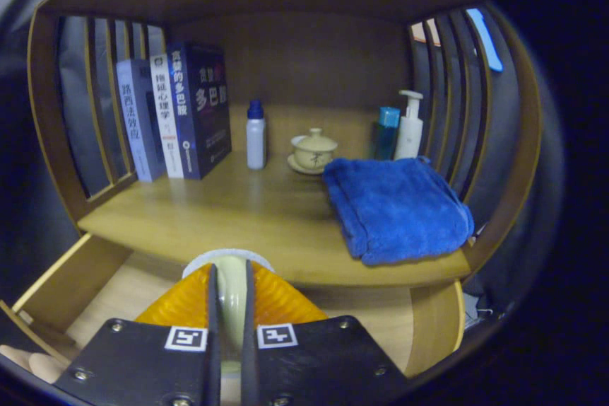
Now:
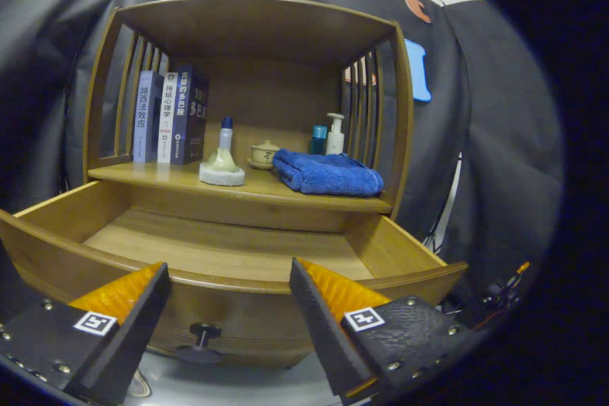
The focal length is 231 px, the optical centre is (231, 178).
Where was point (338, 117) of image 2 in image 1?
[414, 96]
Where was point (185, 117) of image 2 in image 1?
[190, 115]
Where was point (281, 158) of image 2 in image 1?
[336, 176]
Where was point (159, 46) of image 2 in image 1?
[138, 20]
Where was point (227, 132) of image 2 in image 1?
[257, 125]
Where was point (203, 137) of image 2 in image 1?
[229, 126]
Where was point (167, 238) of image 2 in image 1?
hidden
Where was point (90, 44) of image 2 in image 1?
[66, 37]
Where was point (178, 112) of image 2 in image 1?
[179, 111]
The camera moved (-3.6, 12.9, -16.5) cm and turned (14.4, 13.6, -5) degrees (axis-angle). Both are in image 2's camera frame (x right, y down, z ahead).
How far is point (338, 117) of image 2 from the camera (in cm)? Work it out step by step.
Same point in image 1: (414, 96)
Lens distortion: too large to triangulate
Depth by eye ~ 53.5 cm
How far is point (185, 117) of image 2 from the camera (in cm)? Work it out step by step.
Same point in image 1: (190, 115)
Lens distortion: too large to triangulate
Depth by eye ~ 51.0 cm
